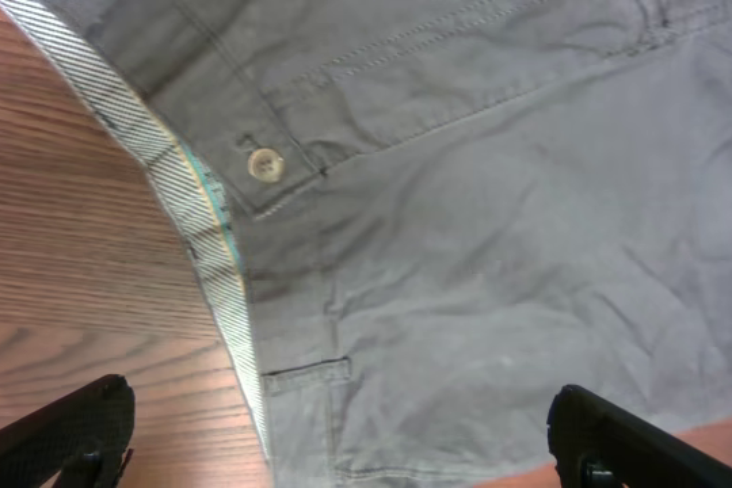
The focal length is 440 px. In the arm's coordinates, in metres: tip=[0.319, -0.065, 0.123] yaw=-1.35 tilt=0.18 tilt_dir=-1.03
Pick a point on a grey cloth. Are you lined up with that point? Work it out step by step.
Grey cloth: at (507, 236)
Spot straight below the gripper: (297, 210)
Offset right in the image ≈ 0.114 m
Offset up in the image ≈ -0.021 m
Image right, in the arm's axes = (cos(yaw), sin(yaw)) = (cos(-1.35), sin(-1.35)) = (0.219, -0.976)
Image up, in the arm's axes = (-sin(yaw), cos(yaw)) = (0.976, 0.219)
Move = offset right * image right + offset up * image up = 0.114 * (0.219, -0.976) + (-0.021) * (0.976, 0.219) = (0.004, -0.116) m
Target = tip + move = (0.319, -0.065) + (0.004, -0.116) = (0.323, -0.181) m
Length of the move = sqrt(0.004^2 + (-0.116)^2) = 0.116 m
Lined up (within 0.02 m)? 0.116 >= 0.02, so no
